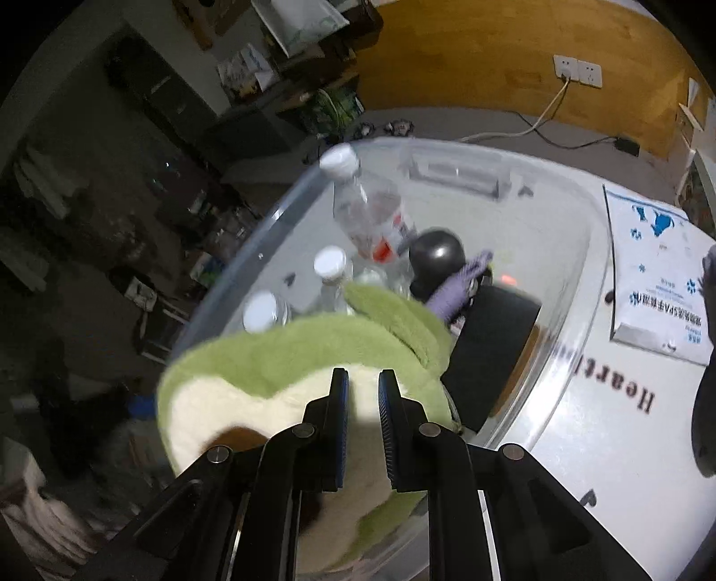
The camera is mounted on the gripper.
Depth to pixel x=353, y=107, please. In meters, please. 1.09 meters
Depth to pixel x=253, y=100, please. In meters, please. 1.02 meters
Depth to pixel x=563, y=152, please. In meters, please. 0.56 meters
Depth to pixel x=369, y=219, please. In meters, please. 0.24 meters
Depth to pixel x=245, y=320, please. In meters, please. 0.21 meters
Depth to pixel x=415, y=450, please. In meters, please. 0.08 meters
